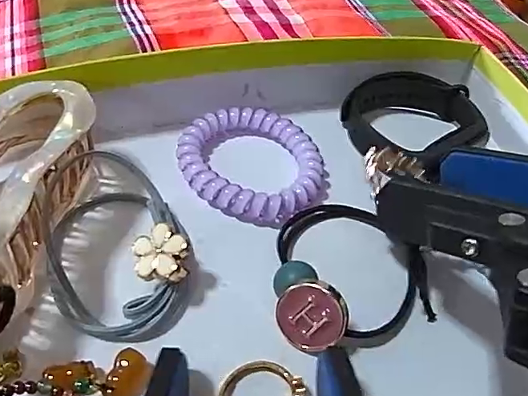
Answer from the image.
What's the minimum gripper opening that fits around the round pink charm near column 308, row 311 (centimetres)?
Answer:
about 2 centimetres
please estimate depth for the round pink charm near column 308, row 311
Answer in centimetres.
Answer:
about 13 centimetres
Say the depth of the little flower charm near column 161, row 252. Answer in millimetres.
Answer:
about 134 millimetres
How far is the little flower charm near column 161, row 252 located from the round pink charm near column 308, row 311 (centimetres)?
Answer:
about 4 centimetres
